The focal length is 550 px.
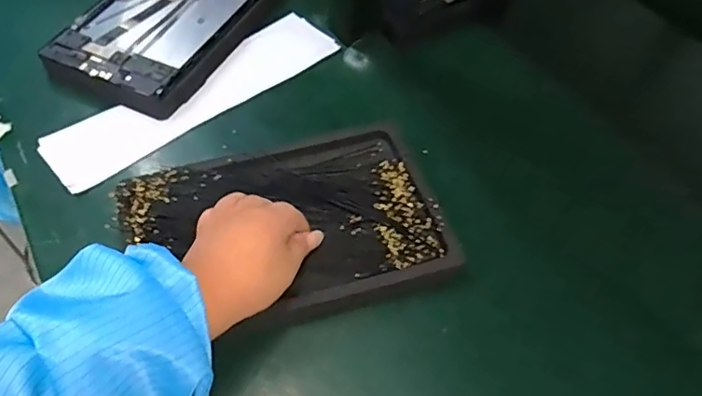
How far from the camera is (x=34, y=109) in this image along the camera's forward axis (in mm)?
526

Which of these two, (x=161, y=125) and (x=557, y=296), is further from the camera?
(x=161, y=125)

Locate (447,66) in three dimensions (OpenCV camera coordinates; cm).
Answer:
(10.3, -14.2, 62.1)

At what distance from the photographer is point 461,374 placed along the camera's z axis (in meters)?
0.390

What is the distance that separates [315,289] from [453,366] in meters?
0.111

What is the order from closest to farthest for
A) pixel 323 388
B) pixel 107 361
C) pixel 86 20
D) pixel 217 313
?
1. pixel 107 361
2. pixel 217 313
3. pixel 323 388
4. pixel 86 20

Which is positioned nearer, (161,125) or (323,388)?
(323,388)

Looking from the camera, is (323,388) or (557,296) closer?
(323,388)

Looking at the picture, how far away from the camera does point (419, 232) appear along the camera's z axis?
0.440 metres

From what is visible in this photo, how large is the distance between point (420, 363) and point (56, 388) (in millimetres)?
242

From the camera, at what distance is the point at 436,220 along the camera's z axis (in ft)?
1.449

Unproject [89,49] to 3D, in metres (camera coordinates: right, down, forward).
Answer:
(-0.263, -0.149, 0.534)

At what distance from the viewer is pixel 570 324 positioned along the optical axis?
17.12 inches

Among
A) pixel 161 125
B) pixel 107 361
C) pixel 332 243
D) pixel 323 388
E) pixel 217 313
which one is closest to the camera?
pixel 107 361

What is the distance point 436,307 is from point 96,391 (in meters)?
0.250

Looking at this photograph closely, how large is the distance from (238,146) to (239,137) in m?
0.011

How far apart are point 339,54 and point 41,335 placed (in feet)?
1.375

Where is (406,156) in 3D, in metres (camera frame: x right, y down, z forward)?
(0.046, -0.035, 0.485)

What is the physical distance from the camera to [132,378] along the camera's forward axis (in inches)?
10.38

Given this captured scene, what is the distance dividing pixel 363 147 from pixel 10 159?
32.4 cm

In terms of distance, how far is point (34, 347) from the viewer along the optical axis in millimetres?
237

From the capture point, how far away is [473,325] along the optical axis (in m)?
0.413

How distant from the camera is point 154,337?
27.0 cm
